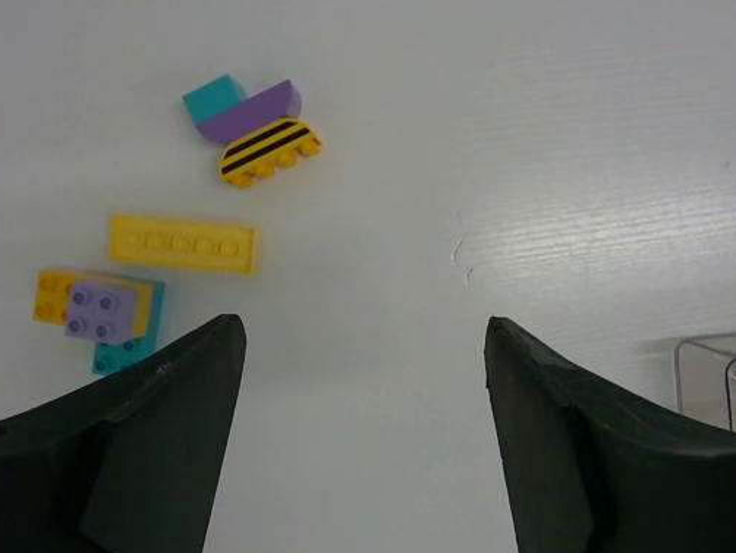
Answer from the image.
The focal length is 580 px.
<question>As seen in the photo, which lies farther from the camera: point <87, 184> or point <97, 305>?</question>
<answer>I'd go with point <87, 184>.</answer>
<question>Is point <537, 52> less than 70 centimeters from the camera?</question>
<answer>yes</answer>
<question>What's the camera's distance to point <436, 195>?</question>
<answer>Point <436, 195> sits about 36.8 centimeters away.</answer>
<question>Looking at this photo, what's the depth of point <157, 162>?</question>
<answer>That's 37.8 centimeters.</answer>
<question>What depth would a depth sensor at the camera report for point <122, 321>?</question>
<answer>33.2 centimeters, roughly.</answer>
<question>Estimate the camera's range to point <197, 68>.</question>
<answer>It's 37.2 centimeters away.</answer>
